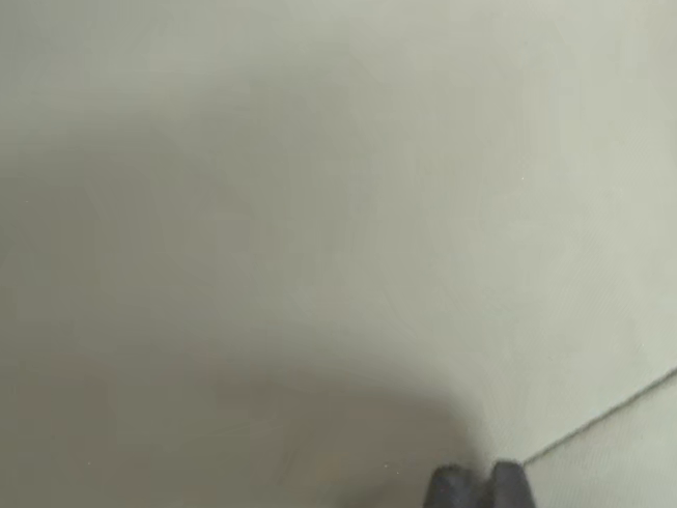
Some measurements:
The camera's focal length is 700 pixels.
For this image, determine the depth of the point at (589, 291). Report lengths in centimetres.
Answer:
10.1
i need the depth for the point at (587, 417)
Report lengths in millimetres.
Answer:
105
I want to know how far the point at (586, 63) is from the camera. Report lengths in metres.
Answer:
0.093
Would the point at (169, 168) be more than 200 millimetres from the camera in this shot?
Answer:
No.
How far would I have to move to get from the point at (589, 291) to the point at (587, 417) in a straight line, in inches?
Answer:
0.7
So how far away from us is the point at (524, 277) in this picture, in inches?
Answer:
3.9
